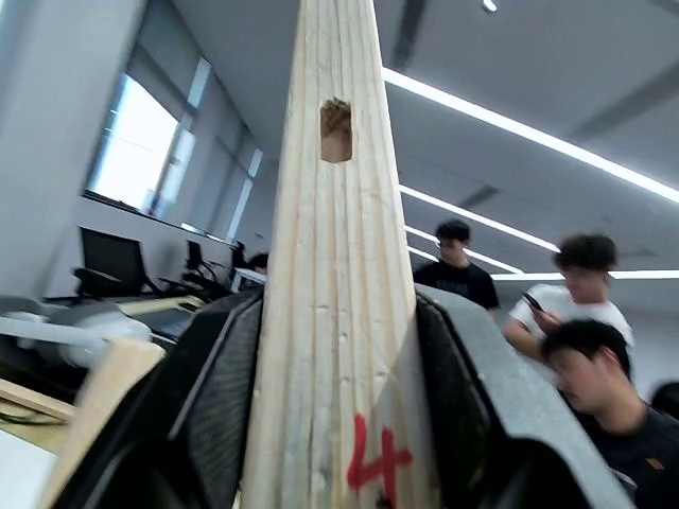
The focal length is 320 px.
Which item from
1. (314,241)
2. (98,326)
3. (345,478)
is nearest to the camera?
(345,478)

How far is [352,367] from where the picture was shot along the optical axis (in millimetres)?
73

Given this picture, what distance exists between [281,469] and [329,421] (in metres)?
0.013

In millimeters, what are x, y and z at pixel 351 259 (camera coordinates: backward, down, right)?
(-85, -4, 3)

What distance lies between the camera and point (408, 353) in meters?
0.074

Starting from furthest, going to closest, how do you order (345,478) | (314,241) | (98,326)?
(98,326)
(314,241)
(345,478)

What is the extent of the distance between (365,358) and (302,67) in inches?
3.99

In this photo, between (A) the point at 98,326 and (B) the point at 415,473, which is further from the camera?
(A) the point at 98,326

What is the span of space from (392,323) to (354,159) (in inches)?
2.03

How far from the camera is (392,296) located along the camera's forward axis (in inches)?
3.20

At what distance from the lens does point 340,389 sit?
0.231 ft

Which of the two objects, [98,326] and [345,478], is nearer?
[345,478]

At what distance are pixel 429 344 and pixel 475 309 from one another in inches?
0.50

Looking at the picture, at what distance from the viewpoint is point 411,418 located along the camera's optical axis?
68mm

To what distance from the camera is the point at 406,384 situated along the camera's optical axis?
2.80 inches

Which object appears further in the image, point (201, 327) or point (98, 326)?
point (98, 326)

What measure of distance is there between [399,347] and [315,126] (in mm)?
73

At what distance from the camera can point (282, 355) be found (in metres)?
0.073

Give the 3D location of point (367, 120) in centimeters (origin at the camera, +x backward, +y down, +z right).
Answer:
(-10.4, -4.9, 0.9)

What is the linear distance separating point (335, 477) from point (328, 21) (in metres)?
0.149

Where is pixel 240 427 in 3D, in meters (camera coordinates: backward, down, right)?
(-0.068, 0.033, -0.021)

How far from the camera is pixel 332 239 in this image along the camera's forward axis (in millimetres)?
88

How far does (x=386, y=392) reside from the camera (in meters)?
0.070
